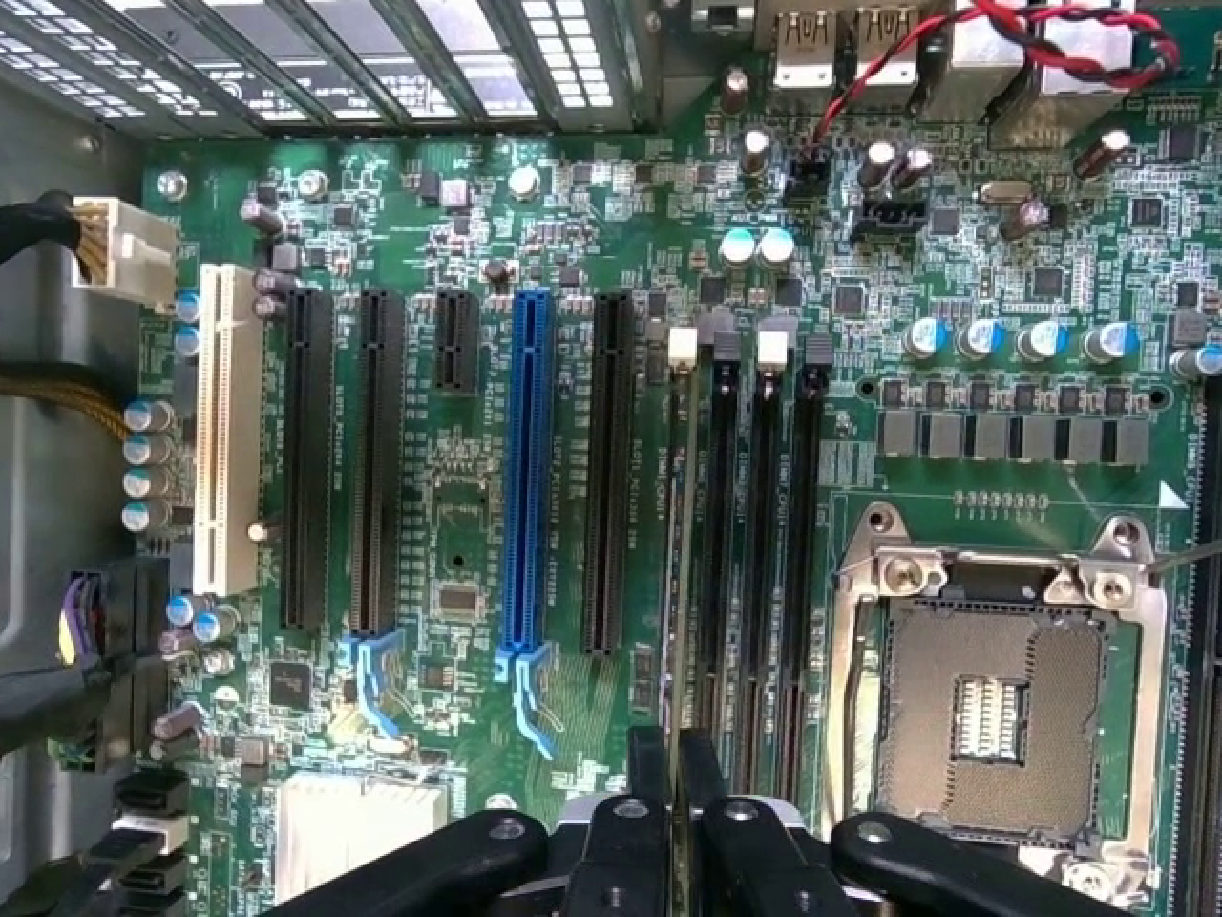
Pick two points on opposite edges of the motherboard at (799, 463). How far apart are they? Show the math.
Real span ≈ 27.2 cm
Opposite edges: (136, 465), (1203, 463)
Span in pixels = √((1203 − 136)² + (465 − 463)²) = 1067 px
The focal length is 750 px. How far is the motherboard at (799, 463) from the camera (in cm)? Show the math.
Depth = focal length × real span / span in pixels = 750 × 27.2 / 1067 = 19.1 cm
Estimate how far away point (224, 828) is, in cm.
21.2
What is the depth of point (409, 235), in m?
0.20
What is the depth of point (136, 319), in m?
0.21
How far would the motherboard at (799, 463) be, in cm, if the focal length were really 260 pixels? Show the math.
Depth = focal length × real span / span in pixels = 260 × 27.2 / 1067 = 6.6 cm
